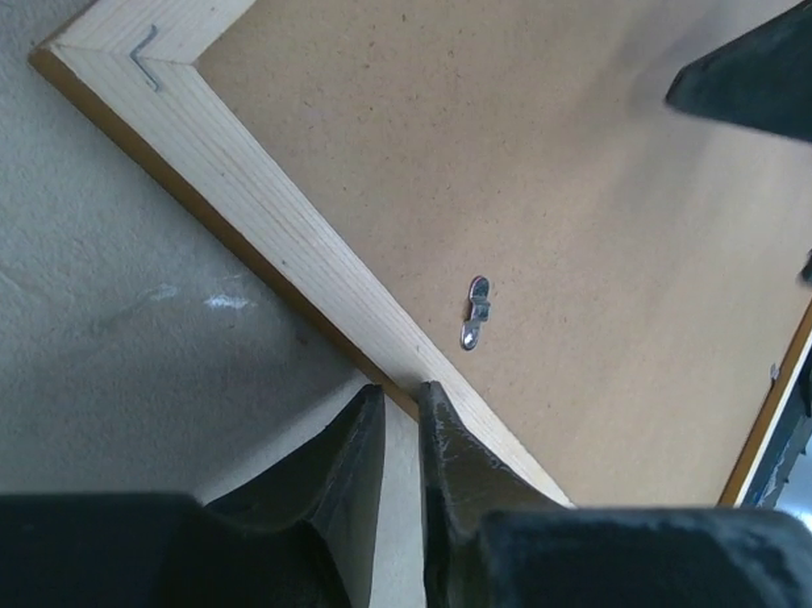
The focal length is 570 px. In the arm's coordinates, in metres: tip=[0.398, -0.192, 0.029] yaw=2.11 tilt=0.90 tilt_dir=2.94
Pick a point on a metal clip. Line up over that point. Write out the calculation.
Metal clip: pixel (479, 286)
Going straight down, the gripper lands at: (368, 376)
Error right in the picture ~ 0.039 m
Error up in the picture ~ 0.022 m
Picture right, in the arm's axes = (cos(yaw), sin(yaw)) = (cos(2.11), sin(2.11)) = (-0.513, 0.858)
Picture up, in the arm's axes = (-sin(yaw), cos(yaw)) = (-0.858, -0.513)
Move = error right * picture right + error up * picture up = 0.039 * (-0.513, 0.858) + 0.022 * (-0.858, -0.513) = (-0.039, 0.022) m
Goal = tip + move = (0.398, -0.192) + (-0.039, 0.022) = (0.359, -0.170) m
Distance to move = sqrt((-0.039)**2 + 0.022**2) = 0.045 m
Lined up already (within 0.02 m)? 0.045 >= 0.02, so no
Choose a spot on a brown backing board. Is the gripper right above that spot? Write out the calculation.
Brown backing board: pixel (449, 104)
Going straight down, the gripper lands at: (368, 376)
Error right in the picture ~ 0.022 m
Error up in the picture ~ 0.074 m
Picture right, in the arm's axes = (cos(yaw), sin(yaw)) = (cos(2.11), sin(2.11)) = (-0.513, 0.858)
Picture up, in the arm's axes = (-sin(yaw), cos(yaw)) = (-0.858, -0.513)
Move = error right * picture right + error up * picture up = 0.022 * (-0.513, 0.858) + 0.074 * (-0.858, -0.513) = (-0.075, -0.019) m
Goal = tip + move = (0.398, -0.192) + (-0.075, -0.019) = (0.323, -0.211) m
Distance to move = sqrt((-0.075)**2 + (-0.019)**2) = 0.077 m
Lined up (within 0.02 m)? 0.077 >= 0.02, so no
